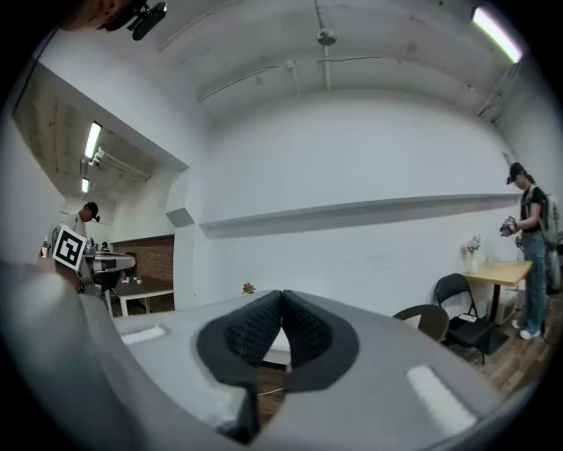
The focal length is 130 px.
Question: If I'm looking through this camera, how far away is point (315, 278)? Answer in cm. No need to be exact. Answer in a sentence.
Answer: Point (315, 278) appears at a camera distance of 104 cm.

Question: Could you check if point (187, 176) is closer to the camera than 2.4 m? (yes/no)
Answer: yes

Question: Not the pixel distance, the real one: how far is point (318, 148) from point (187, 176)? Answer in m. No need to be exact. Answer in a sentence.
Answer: The Euclidean distance from point (318, 148) to point (187, 176) measures 1.42 m.

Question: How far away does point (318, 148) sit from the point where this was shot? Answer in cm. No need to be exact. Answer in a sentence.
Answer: The estimated depth of point (318, 148) from the camera is 110 cm.

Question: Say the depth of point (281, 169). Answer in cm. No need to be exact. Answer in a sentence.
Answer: The distance between the lens and point (281, 169) is 115 cm.

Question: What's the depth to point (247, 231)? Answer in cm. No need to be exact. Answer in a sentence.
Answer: In camera coordinates, point (247, 231) has a depth of 130 cm.

